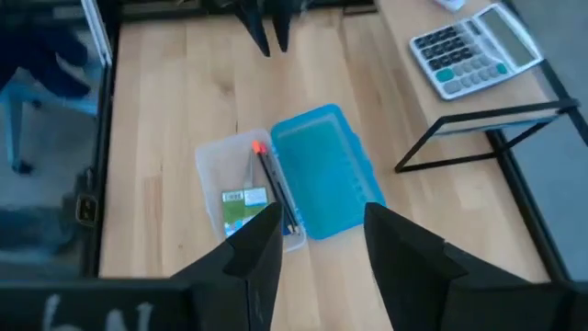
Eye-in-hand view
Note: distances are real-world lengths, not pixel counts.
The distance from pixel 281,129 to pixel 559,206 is 51.2 cm.
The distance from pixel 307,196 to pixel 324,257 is 10.6 cm.
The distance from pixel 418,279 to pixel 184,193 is 49.7 cm.
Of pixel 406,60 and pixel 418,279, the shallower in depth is pixel 418,279.
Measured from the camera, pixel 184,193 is 51.2 cm away.
